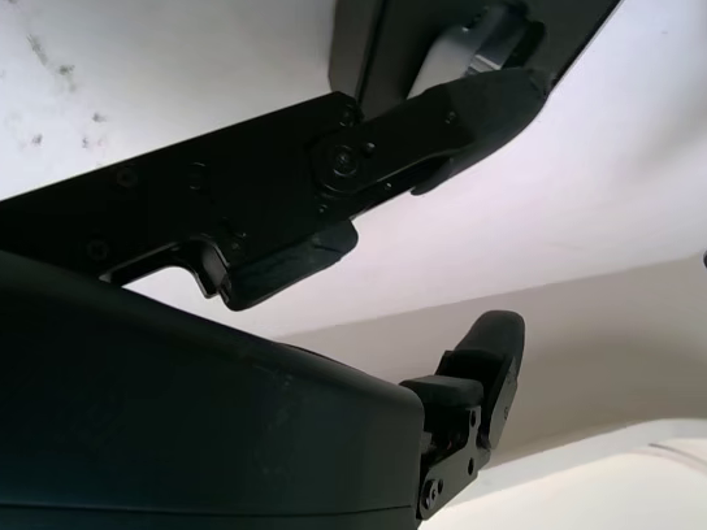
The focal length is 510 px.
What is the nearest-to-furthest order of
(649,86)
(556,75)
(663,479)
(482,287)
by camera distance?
(556,75)
(649,86)
(482,287)
(663,479)

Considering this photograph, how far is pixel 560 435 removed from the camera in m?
0.90

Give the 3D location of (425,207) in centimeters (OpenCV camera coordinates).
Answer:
(5.6, -4.5, 39.5)

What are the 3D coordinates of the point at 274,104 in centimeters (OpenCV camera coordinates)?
(-3.6, -7.5, 24.0)

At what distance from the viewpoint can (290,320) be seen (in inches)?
25.28

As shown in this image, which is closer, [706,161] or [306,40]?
[306,40]

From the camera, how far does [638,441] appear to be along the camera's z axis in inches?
31.96

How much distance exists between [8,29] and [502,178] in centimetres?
30.0

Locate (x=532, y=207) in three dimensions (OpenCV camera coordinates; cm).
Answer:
(16.0, -5.2, 44.7)

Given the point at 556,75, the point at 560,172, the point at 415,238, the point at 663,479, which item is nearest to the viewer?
the point at 556,75

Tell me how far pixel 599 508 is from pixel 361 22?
3.348 ft

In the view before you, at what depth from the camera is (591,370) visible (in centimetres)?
105.1

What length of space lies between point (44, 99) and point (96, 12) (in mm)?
53

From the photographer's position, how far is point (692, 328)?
101.3 centimetres

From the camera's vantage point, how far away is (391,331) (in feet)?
2.70

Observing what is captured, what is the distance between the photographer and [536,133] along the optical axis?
0.32m

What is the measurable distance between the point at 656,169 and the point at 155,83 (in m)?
0.41

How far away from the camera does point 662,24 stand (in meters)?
0.24

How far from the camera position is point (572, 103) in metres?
0.29

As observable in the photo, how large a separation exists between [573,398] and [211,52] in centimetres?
103.5

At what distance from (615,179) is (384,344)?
0.52 metres

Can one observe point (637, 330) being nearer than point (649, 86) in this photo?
No
